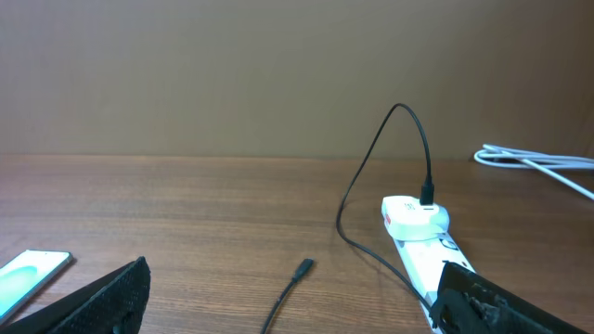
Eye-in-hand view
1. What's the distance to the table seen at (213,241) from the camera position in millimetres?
398
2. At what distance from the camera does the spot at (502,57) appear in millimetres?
526
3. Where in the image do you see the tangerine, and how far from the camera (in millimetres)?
Not found.
